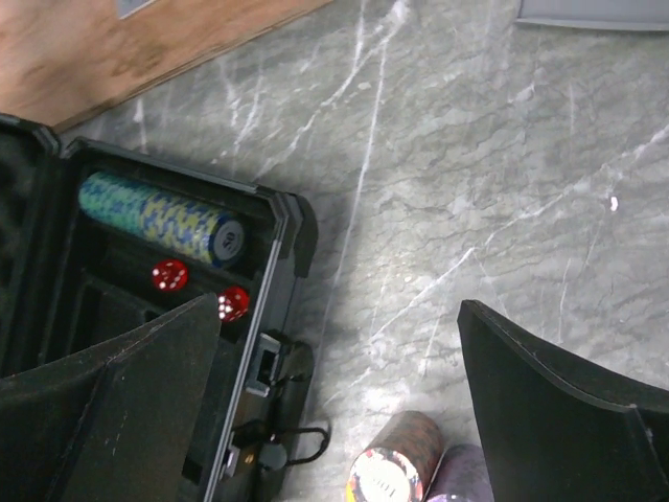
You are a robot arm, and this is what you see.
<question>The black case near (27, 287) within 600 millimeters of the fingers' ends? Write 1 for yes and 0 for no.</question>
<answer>1</answer>
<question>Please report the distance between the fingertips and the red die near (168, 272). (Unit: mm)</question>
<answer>About 225 millimeters.</answer>
